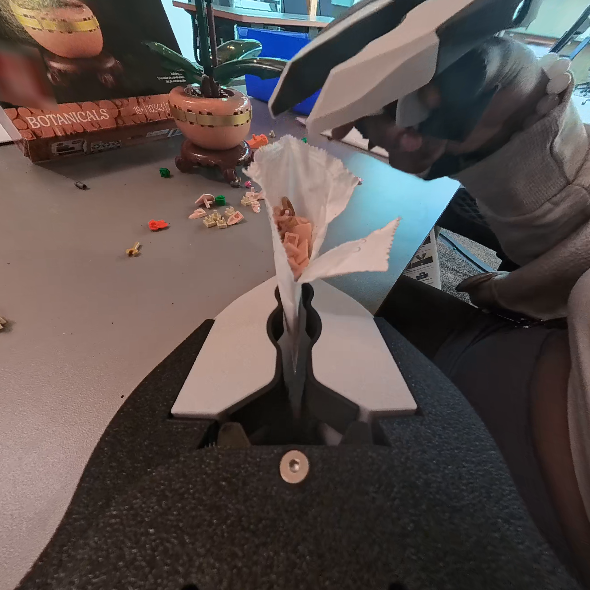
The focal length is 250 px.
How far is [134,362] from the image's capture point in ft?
0.447

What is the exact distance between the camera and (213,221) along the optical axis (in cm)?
22.3

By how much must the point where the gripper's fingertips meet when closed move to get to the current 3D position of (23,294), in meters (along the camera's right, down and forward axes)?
(-0.173, 0.009, 0.013)

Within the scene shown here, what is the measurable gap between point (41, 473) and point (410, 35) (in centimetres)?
23.0

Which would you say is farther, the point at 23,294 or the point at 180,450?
the point at 23,294

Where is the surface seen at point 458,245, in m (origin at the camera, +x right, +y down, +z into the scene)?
(0.921, -0.279, 1.391)

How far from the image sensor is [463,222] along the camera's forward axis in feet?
1.202

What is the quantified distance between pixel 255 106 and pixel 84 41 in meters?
0.321

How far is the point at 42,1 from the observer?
21.4 centimetres

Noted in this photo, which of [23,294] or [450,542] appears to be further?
[23,294]

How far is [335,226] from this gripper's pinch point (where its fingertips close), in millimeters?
124

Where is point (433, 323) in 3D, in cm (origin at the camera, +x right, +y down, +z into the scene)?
(18.0, 3.6, 32.1)

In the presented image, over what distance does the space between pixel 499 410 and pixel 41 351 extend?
315mm

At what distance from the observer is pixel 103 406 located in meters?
0.121

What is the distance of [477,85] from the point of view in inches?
4.79

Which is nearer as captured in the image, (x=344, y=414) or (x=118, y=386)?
(x=344, y=414)

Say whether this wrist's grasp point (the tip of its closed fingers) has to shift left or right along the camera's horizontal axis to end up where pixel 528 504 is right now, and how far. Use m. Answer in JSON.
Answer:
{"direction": "right", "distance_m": 0.152}

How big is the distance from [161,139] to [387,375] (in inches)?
16.44

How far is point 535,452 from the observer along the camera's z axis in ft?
0.553

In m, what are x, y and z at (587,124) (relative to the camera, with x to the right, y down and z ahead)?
(0.227, -0.133, 0.193)

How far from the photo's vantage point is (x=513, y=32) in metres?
3.380

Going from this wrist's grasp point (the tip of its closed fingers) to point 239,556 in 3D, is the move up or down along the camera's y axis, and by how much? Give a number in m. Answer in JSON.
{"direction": "down", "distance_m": 0.050}

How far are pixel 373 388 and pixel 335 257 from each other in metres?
0.048

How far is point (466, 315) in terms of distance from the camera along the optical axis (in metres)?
0.319

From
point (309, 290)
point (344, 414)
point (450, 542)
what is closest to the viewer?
point (450, 542)

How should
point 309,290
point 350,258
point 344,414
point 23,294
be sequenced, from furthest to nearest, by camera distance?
point 23,294 > point 309,290 > point 350,258 > point 344,414

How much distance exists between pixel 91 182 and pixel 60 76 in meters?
0.091
